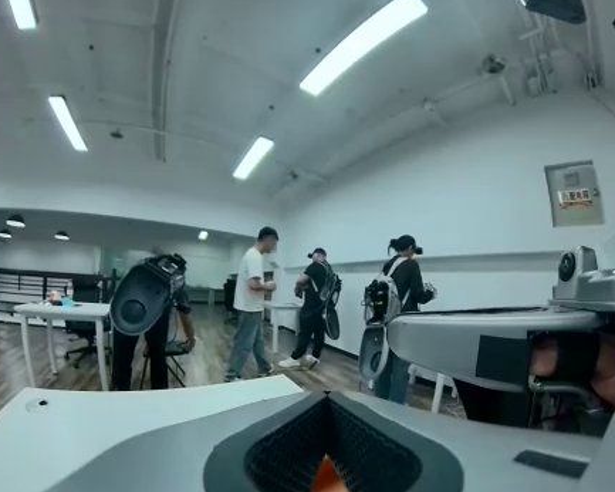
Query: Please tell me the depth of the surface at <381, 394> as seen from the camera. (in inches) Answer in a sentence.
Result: From the lens, the surface at <381, 394> is about 63.4 inches away.
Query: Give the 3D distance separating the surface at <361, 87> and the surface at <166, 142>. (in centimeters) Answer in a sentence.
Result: The distance of the surface at <361, 87> from the surface at <166, 142> is about 336.0 centimeters.
